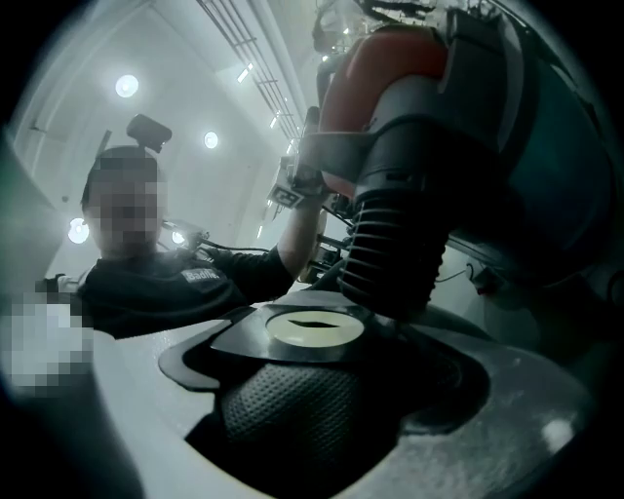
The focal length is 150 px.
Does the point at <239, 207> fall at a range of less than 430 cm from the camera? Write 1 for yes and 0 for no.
0
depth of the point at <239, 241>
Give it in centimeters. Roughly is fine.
756 cm
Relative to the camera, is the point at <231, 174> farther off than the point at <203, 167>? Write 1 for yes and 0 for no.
1
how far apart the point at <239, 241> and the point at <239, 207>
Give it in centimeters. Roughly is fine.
192 cm
